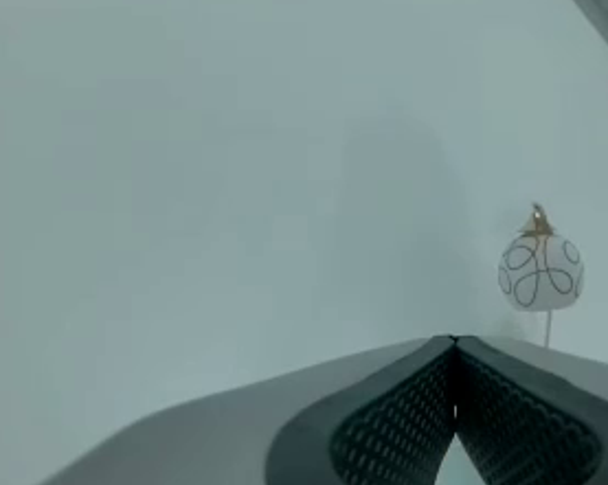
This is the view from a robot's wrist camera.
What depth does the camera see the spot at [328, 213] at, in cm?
58.9 cm
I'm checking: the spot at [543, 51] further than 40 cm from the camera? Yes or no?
yes
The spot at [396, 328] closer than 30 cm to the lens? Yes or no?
no
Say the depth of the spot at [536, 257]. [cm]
37.3 cm
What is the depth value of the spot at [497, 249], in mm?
601 mm
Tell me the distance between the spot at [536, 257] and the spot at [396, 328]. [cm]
29.0 cm
